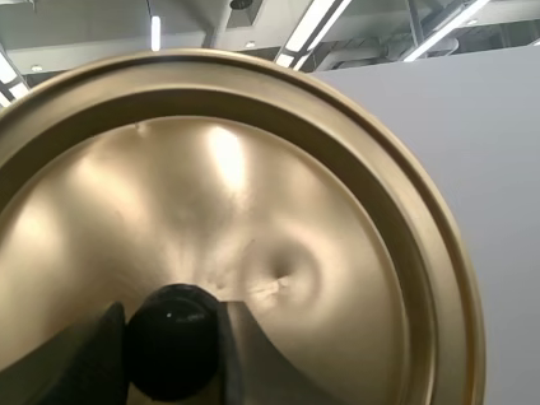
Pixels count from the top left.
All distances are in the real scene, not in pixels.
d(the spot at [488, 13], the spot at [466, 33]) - 28 centimetres
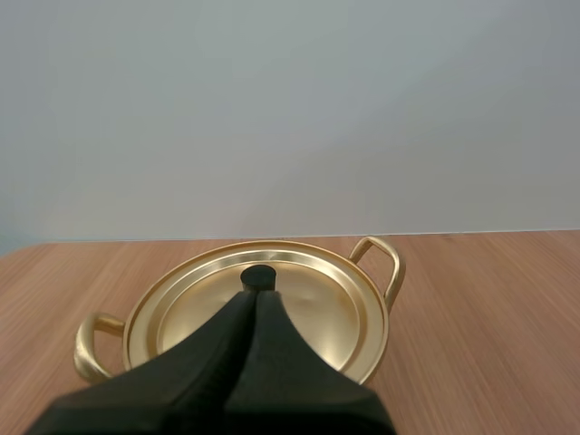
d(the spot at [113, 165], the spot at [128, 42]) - 13 centimetres
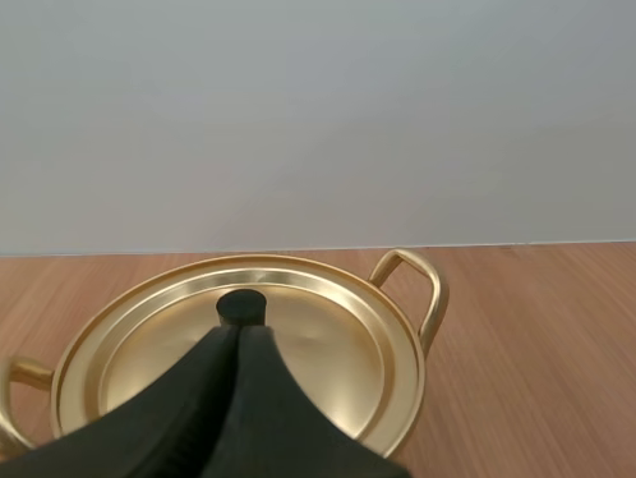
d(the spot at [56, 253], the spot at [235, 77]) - 23 centimetres
